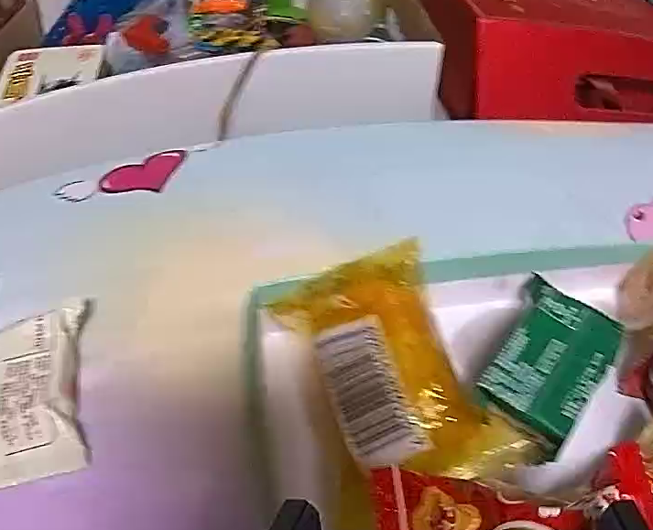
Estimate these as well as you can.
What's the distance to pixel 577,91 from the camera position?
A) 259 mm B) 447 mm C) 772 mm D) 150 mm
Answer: B) 447 mm
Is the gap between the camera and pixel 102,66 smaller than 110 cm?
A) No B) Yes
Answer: B) Yes
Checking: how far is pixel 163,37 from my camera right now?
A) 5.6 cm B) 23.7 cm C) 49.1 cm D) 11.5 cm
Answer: C) 49.1 cm
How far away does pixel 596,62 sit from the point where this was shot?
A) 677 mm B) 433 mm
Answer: B) 433 mm
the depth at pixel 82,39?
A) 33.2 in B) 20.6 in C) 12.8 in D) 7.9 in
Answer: B) 20.6 in
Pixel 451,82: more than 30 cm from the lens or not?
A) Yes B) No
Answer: A) Yes
